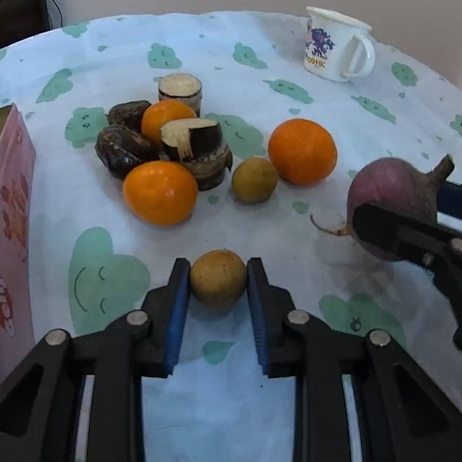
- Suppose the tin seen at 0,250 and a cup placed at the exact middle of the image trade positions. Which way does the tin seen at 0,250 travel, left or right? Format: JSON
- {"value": "right"}
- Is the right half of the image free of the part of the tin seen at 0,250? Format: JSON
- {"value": "yes"}
